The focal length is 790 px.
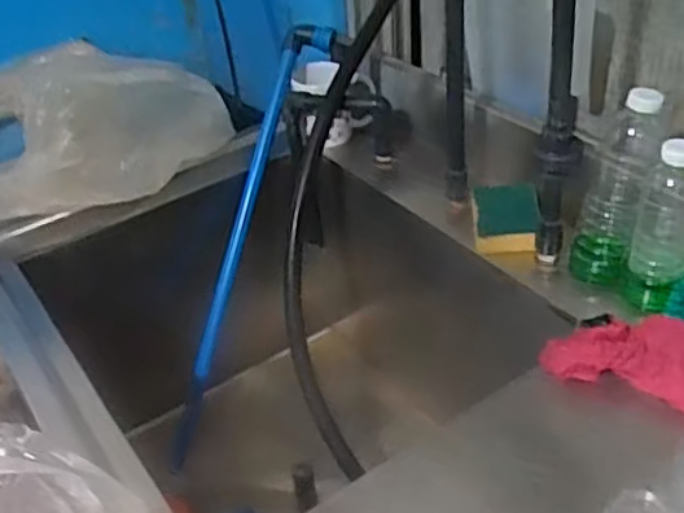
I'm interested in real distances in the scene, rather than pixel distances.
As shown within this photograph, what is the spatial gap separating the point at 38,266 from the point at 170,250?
7.44 inches

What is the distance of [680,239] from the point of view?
0.763 meters

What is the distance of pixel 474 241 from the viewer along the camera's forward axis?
0.901 meters

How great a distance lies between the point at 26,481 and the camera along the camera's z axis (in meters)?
0.453

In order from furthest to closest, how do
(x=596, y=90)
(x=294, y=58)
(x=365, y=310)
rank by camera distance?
(x=365, y=310) > (x=294, y=58) > (x=596, y=90)

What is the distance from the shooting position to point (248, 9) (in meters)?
1.229

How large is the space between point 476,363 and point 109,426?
61.9 cm

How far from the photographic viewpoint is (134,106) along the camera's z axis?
3.394 feet

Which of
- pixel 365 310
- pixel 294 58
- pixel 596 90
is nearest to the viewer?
pixel 596 90

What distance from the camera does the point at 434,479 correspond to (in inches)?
26.11

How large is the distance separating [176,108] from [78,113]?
131 mm

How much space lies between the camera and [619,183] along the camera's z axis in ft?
2.652

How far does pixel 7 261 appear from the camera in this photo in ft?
3.266

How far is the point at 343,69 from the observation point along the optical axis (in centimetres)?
107.3

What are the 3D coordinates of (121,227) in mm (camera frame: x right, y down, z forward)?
(-298, -39, 1069)

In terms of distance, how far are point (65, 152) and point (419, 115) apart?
47.7cm

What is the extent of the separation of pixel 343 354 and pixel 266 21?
0.554m

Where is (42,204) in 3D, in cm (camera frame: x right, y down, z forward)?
(-39.0, -6.8, 102.9)

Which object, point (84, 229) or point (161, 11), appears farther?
point (161, 11)

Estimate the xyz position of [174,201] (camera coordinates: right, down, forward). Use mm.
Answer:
(-234, -77, 1104)

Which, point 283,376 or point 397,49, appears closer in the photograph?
point 283,376

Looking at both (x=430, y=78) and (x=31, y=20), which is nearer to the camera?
(x=430, y=78)

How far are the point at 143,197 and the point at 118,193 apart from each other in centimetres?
3.8
